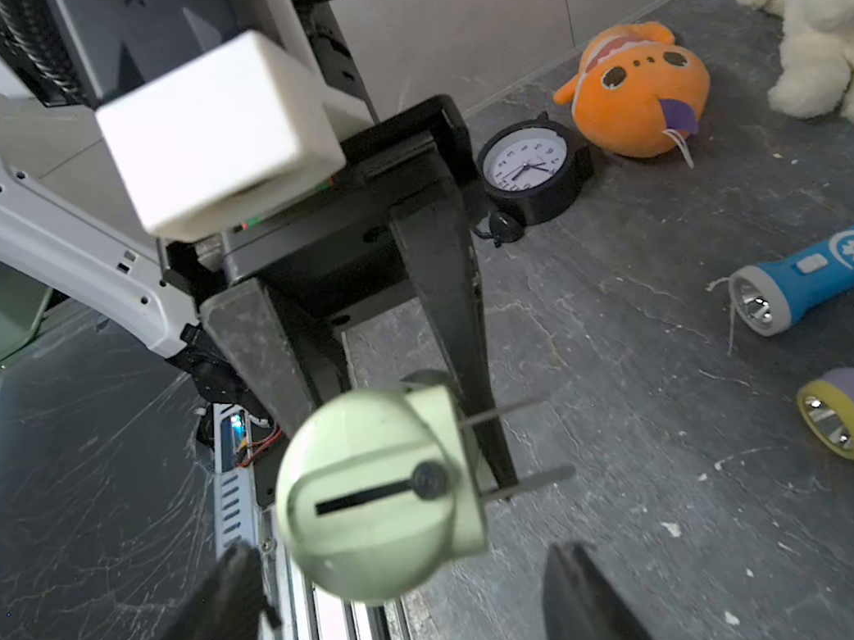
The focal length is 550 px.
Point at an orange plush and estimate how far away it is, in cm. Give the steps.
Location: (638, 91)
Edges: (578, 74), (704, 103)
Span in pixels = √((704 − 578)² + (103 − 74)²) = 129 px
True span ≈ 11.3 cm
Distance from the camera = focal length × true span / span in pixels = 550 × 11.3 / 129 = 48.2 cm
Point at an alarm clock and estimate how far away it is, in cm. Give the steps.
Location: (533, 165)
Edges: (503, 128), (554, 217)
Span in pixels = √((554 − 503)² + (217 − 128)²) = 103 px
True span ≈ 11.0 cm
Distance from the camera = focal length × true span / span in pixels = 550 × 11.0 / 103 = 58.7 cm
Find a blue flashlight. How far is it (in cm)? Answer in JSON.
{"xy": [774, 292], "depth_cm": 37.9}
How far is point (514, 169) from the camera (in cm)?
56.9
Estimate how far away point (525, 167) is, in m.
0.563
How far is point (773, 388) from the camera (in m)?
0.386
